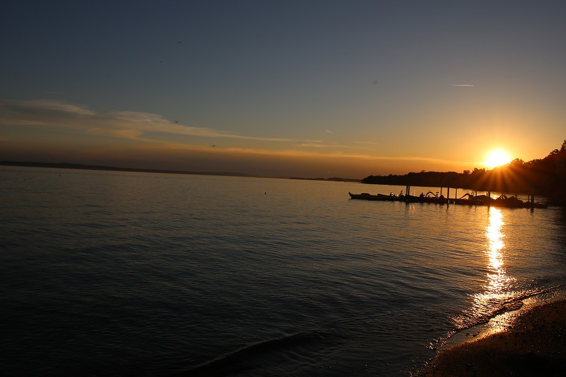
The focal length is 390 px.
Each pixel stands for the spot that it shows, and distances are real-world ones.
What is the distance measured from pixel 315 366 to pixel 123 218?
1293 inches

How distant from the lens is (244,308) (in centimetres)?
1312

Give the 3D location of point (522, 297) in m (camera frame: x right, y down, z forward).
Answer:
(9.33, 4.26, 15.05)

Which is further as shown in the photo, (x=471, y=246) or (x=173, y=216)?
(x=173, y=216)

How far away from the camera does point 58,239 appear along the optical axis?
82.3ft

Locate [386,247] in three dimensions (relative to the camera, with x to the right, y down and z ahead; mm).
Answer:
(7231, 4138, 27126)

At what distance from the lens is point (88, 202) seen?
5174cm

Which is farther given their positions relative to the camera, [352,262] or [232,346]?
[352,262]

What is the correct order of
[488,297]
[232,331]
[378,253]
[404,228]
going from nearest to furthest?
[232,331] → [488,297] → [378,253] → [404,228]

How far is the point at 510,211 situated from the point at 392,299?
237ft

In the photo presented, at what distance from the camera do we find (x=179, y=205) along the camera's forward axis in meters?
55.3

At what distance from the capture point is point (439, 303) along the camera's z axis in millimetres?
14021

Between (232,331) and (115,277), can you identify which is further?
(115,277)

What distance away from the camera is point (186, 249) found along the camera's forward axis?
23358 millimetres

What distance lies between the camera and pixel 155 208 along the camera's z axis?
48353 mm

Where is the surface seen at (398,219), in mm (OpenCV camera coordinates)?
(15381, 4124, 51505)

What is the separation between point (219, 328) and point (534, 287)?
45.5ft

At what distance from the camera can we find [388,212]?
62581 mm

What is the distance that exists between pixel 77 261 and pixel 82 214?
2179cm

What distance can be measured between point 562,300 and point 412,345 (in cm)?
781

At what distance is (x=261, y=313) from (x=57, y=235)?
20.0m

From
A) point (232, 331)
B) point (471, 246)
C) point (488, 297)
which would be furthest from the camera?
point (471, 246)

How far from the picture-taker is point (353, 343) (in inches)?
410
